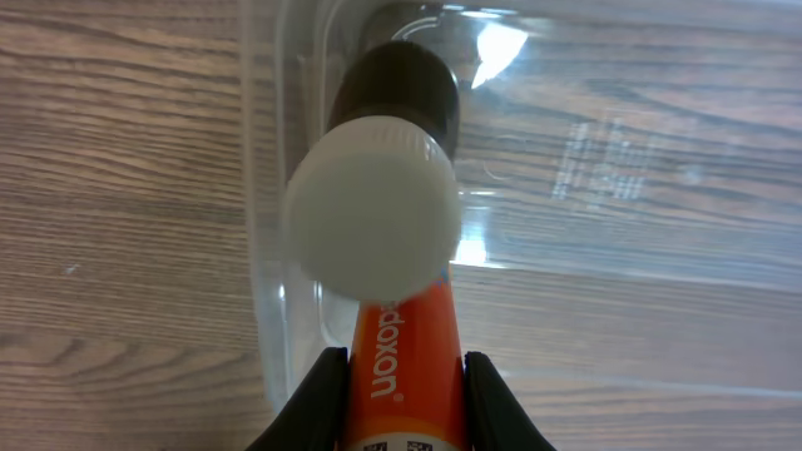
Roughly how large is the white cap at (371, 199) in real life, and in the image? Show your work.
Physical size ~ 3.0 cm
Endpoints: (371, 117), (371, 301)
Apparent size = 301 - 117 = 184 px
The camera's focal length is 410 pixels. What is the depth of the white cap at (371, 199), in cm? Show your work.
Depth = focal length * physical size / apparent size = 410 * 3.0 / 184 = 6.7 cm
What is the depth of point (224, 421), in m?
0.255
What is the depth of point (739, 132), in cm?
17.3
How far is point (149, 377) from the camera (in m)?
0.238
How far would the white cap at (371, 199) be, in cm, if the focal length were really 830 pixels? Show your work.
Depth = focal length * physical size / apparent size = 830 * 3.0 / 184 = 13.5 cm
